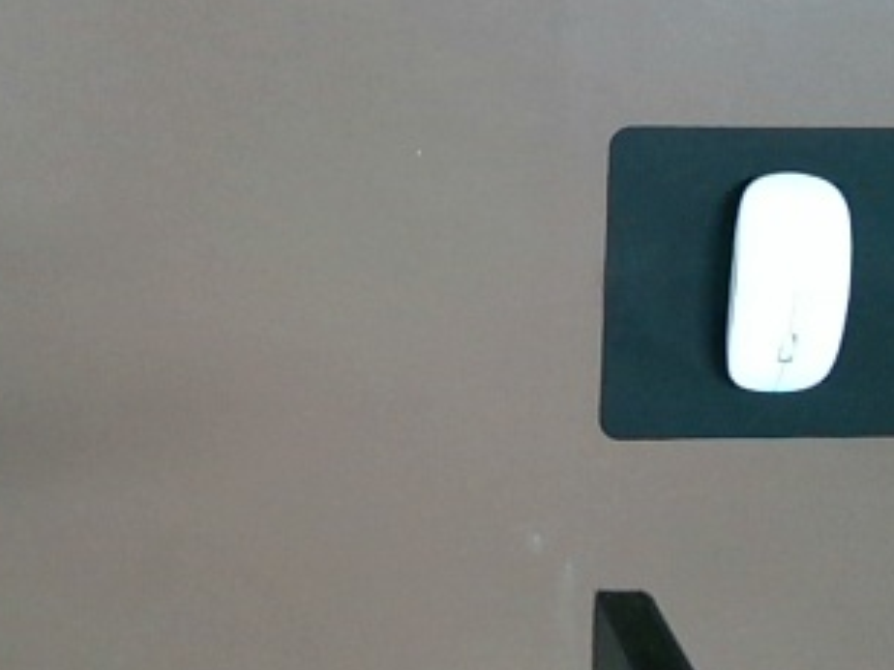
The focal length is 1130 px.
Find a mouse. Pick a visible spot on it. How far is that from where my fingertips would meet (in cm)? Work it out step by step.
Where the fingertips would meet: at (266, 617), depth ~ 16.4 cm
Mouse: at (788, 282), depth ~ 56.2 cm
Forward = object depth - fingertip depth = 56.2 - 16.4 = 39.8 cm
Right of the fingertips ~ 23.6 cm
Down from the fingertips ~ -1.7 cm
Straight-line distance = sqrt(forward**2 + right**2 + down**2) = sqrt(39.8**2 + 23.6**2 + (-1.7)**2) = 46.3 cm
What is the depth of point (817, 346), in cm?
56.9
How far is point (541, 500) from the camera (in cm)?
58.8
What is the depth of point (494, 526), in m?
0.589
